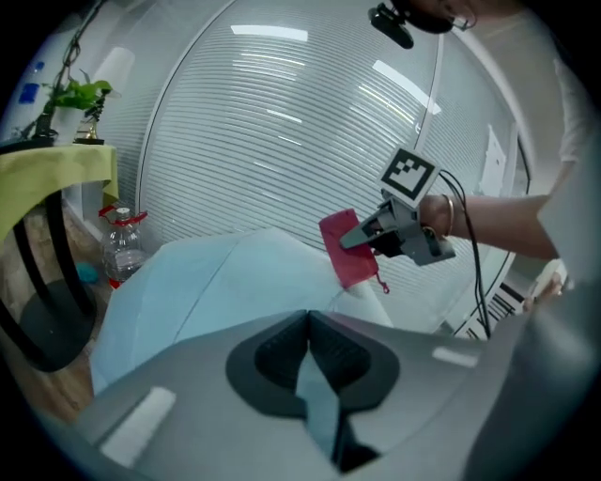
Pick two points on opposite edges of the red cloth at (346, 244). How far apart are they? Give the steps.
True size: about 13.8 cm
Opposite edges: (334, 213), (362, 281)
Size in pixels = sqrt((362 - 334)^2 + (281 - 213)^2) = 74 px
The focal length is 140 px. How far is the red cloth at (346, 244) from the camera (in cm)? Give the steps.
Depth = focal length * true size / size in pixels = 140 * 13.8 / 74 = 26.1 cm
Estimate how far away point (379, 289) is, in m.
0.664
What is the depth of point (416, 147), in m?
0.429
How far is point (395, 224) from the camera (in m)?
0.182
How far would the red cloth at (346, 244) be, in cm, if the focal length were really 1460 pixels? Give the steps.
Depth = focal length * true size / size in pixels = 1460 * 13.8 / 74 = 272.3 cm
